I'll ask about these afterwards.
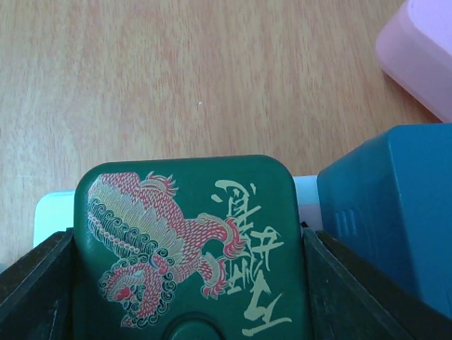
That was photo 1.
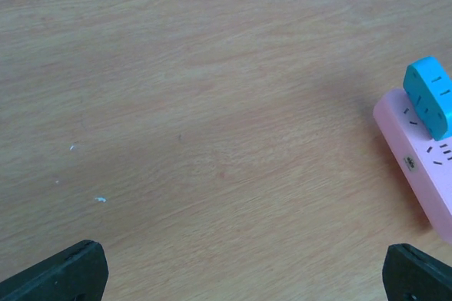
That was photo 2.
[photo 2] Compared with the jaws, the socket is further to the right in the image.
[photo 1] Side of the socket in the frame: right.
